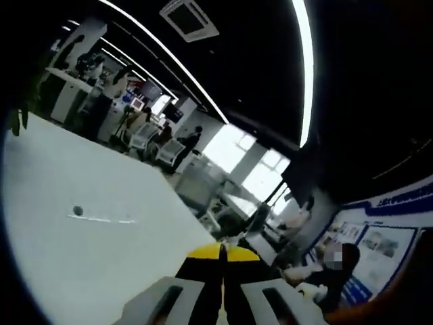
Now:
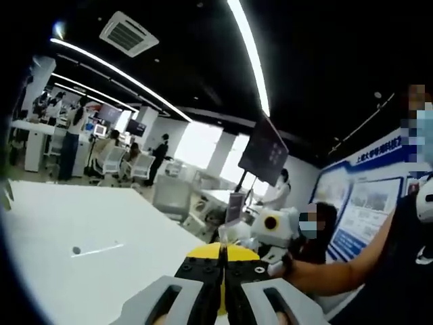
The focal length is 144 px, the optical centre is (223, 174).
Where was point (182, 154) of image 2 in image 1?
[210, 152]
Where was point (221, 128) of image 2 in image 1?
[254, 138]
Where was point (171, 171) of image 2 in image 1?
[196, 166]
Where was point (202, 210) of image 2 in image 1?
[217, 212]
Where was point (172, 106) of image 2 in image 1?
[212, 102]
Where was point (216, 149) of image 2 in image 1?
[245, 158]
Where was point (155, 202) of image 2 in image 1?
[177, 189]
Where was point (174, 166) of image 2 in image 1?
[199, 162]
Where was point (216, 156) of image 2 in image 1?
[243, 164]
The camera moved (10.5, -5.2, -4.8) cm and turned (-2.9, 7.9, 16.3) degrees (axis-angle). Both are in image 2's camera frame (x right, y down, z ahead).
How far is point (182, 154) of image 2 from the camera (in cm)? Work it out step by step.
In image 1: (210, 152)
Lens distortion: small
With the camera's turn undone = (210, 152) rotated by (2.9, -7.9, -16.3) degrees = (183, 151)
Disparity in y = 151 − 154 = -3 px, too small to triangulate
Estimated depth ≈ 511.0 cm
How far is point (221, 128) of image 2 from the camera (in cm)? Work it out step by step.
In image 1: (254, 138)
Lens distortion: small
With the camera's turn undone = (254, 138) rotated by (2.9, -7.9, -16.3) degrees = (222, 126)
Disparity in y = 126 − 128 = -2 px, too small to triangulate
Estimated depth ≈ 487.8 cm
